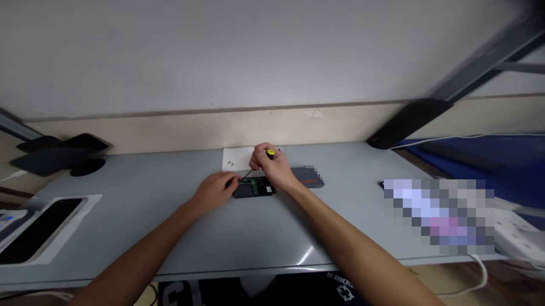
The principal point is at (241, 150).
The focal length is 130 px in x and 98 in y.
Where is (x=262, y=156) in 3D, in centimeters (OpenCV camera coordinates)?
(3.9, 1.5, 25.0)

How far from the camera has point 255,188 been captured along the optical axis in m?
0.344

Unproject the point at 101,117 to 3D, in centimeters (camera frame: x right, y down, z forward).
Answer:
(-40.7, -12.6, 38.6)

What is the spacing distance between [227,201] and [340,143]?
0.478 meters

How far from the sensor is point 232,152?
461 millimetres

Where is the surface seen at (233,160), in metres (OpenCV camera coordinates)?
(-0.028, 0.043, 0.431)

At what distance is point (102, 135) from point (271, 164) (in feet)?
1.710

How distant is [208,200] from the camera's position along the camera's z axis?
0.945ft

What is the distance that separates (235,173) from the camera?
1.131 ft

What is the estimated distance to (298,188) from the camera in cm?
24.9

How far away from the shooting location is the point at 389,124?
1.364ft

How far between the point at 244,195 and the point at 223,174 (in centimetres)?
8.6

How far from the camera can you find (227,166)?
0.411 meters

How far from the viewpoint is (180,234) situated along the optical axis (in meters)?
0.261

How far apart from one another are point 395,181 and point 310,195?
253 mm

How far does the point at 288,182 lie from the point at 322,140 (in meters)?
0.327

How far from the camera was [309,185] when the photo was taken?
1.104 ft

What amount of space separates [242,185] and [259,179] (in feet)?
0.174
